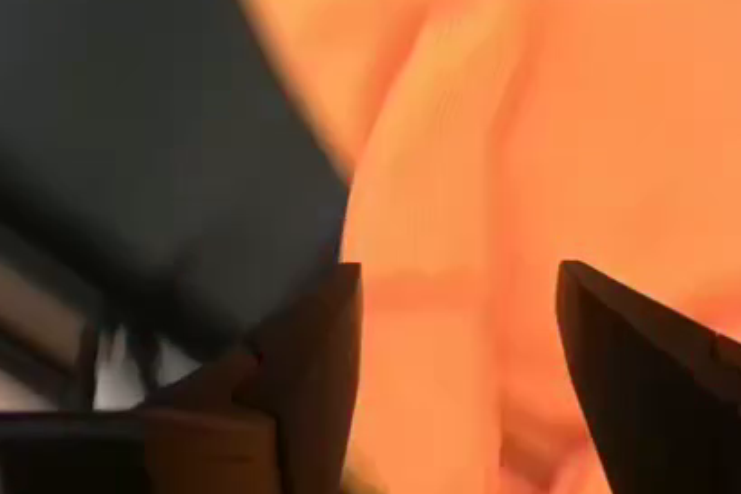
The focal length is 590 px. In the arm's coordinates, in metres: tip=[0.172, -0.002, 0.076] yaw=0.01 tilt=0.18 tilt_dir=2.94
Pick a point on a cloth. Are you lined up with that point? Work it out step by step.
Cloth: pixel (694, 76)
Going straight down, the gripper lands at: (483, 187)
Gap right in the image ≈ 0.055 m
Gap up in the image ≈ 0.032 m
Image right, in the arm's axes = (cos(yaw), sin(yaw)) = (cos(0.01), sin(0.01)) = (1.000, 0.010)
Image up, in the arm's axes = (-sin(yaw), cos(yaw)) = (-0.010, 1.000)
Move = gap right × image right + gap up × image up = 0.055 × (1.000, 0.010) + 0.032 × (-0.010, 1.000) = (0.055, 0.033) m
New position = tip + move = (0.172, -0.002) + (0.055, 0.033) = (0.227, 0.031) m
Distance to move = √(0.055² + 0.033²) = 0.064 m
Lined up (within 0.02 m)? 0.064 ≥ 0.02, so no
